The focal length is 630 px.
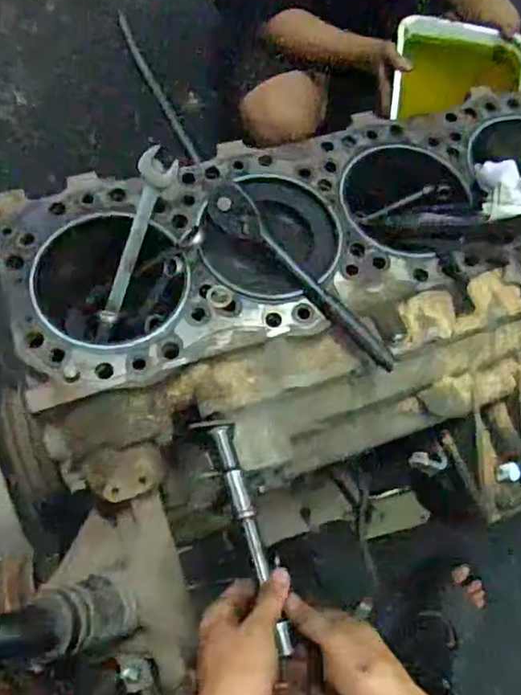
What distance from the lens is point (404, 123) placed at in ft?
2.30

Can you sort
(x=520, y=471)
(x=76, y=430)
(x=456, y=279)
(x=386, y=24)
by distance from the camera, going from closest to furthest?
(x=76, y=430)
(x=456, y=279)
(x=520, y=471)
(x=386, y=24)

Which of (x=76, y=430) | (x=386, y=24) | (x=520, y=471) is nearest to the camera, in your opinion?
(x=76, y=430)

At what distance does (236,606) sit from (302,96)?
92.9 cm

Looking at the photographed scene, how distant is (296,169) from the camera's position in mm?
663

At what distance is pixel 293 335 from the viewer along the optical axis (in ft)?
1.94

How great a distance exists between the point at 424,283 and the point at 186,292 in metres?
0.23

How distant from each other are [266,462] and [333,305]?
6.23 inches

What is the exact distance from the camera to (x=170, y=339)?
1.886ft

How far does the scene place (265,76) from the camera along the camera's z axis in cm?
111.1

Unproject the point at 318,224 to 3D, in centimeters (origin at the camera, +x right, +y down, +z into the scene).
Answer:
(6.0, -12.6, 64.0)

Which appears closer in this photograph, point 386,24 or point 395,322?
point 395,322

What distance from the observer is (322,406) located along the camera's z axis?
625mm

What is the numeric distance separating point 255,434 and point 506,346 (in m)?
0.29

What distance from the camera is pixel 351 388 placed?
2.077ft

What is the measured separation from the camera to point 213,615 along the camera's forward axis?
0.50m

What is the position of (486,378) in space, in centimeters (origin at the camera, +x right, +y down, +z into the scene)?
(24.7, 3.3, 68.6)

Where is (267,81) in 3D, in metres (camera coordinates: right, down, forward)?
(0.012, -0.481, 1.121)

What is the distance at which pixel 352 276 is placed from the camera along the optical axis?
0.62 meters

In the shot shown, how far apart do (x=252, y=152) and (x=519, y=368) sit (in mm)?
376

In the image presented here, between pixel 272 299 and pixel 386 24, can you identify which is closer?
pixel 272 299

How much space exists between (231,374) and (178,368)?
0.05 meters

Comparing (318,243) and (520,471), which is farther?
(520,471)
